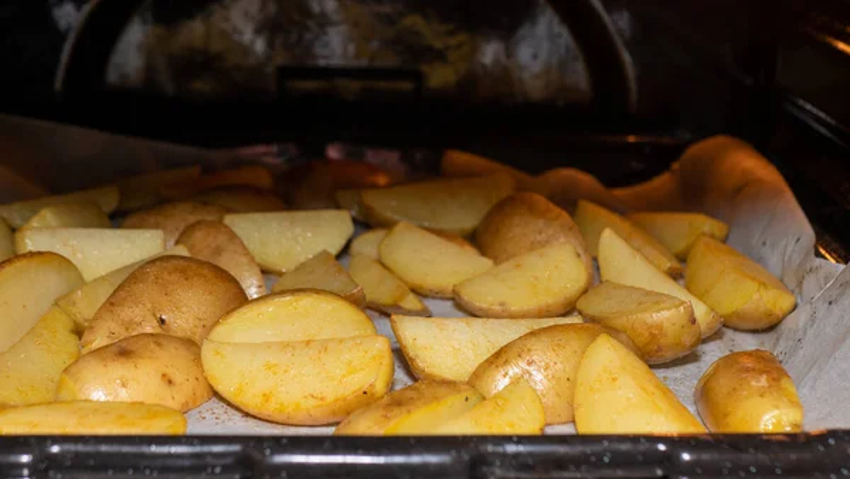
A ruler laid along the golden brown potato at <301, 377> would read about 6.9 centimetres.
The true length of the roasted potato at <459, 342>, not its pixel size, is 7.4 centimetres.
